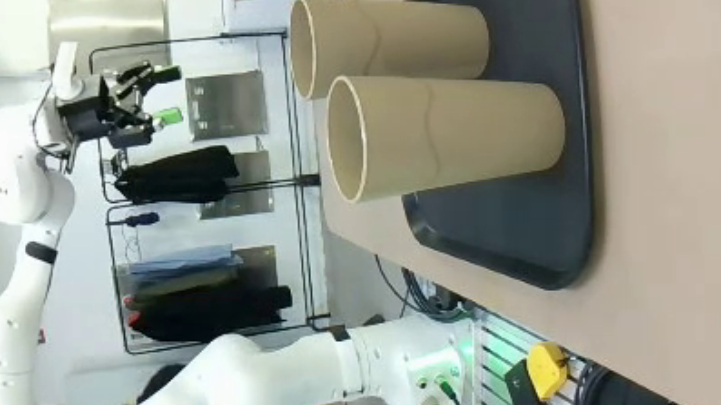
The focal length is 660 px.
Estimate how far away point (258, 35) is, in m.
4.165
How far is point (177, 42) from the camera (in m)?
4.088
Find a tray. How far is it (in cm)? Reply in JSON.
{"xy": [525, 227], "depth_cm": 51.7}
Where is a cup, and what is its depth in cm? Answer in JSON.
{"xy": [400, 135], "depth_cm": 40.2}
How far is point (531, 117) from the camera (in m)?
0.434
